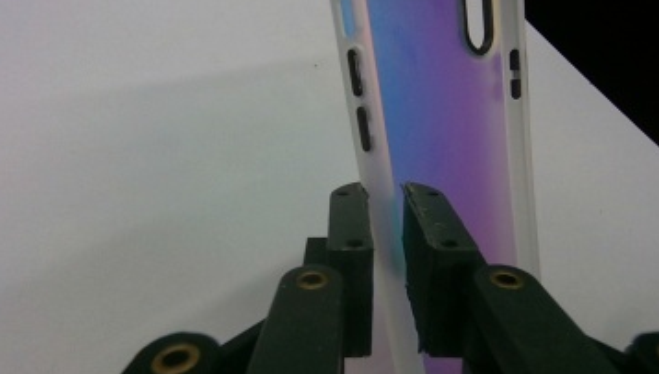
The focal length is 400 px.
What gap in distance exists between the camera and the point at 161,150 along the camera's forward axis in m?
0.191

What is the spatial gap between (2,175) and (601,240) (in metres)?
0.342

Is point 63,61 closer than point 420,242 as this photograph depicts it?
No

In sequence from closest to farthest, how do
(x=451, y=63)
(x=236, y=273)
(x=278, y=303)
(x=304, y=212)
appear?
(x=278, y=303) < (x=451, y=63) < (x=236, y=273) < (x=304, y=212)

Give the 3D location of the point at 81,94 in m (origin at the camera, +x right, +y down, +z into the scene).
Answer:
(-0.116, -0.043, 0.193)

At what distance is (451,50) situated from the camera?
146 mm

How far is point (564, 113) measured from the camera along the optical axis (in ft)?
1.174

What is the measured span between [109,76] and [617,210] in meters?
0.359

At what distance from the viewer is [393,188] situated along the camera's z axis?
0.372ft

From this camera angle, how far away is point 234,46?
24.8 cm

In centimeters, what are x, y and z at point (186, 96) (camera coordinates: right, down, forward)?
(-7.4, -4.7, 21.4)

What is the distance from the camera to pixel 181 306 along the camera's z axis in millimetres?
156

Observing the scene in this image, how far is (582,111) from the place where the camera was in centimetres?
37.4

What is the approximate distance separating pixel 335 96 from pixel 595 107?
299 millimetres

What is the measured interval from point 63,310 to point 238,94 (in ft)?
0.439

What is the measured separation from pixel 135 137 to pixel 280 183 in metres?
0.070

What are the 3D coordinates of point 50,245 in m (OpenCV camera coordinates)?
(-0.103, 0.022, 0.152)

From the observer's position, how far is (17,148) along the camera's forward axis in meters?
0.169

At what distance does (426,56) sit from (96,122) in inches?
5.87

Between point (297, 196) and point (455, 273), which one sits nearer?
point (455, 273)

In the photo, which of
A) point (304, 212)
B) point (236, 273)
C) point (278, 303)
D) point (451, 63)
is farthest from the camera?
point (304, 212)

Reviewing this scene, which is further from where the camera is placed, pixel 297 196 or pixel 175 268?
pixel 297 196

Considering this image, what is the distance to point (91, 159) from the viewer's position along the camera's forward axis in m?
0.177
